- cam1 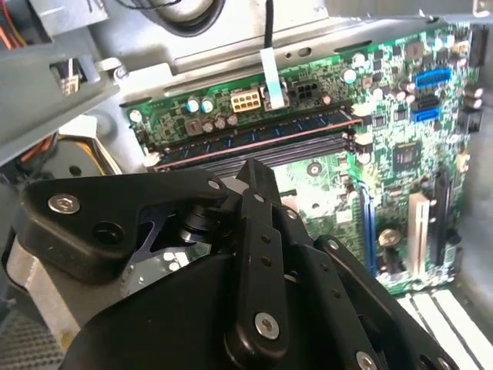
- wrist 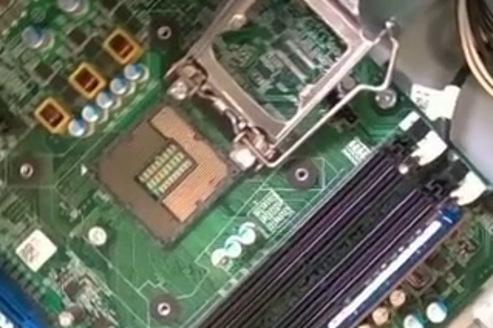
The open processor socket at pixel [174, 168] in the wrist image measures 40 mm across.
